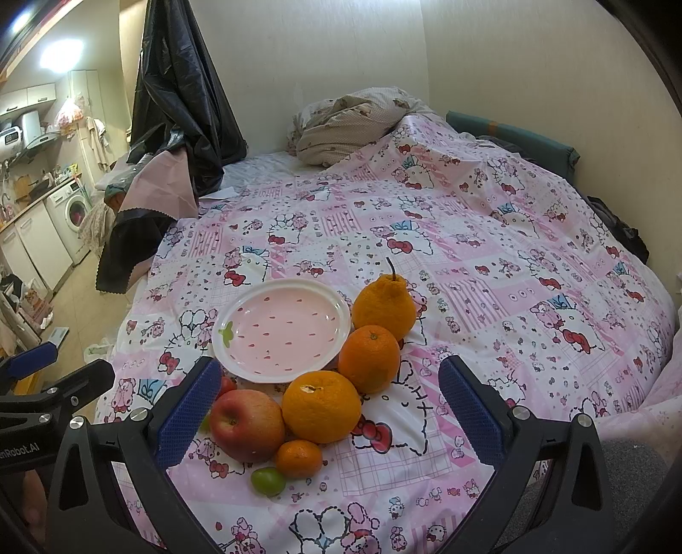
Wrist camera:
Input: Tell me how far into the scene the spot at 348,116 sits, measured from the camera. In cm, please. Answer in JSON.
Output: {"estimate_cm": 82.3}
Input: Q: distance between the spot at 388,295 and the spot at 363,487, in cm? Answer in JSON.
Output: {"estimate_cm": 22.0}
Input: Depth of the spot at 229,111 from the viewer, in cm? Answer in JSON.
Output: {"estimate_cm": 120.3}
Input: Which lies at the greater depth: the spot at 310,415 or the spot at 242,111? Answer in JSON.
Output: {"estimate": "spot at 242,111"}
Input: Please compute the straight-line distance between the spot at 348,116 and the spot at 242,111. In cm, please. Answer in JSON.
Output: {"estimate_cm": 92.5}
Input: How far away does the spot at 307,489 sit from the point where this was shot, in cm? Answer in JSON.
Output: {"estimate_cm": 19.9}
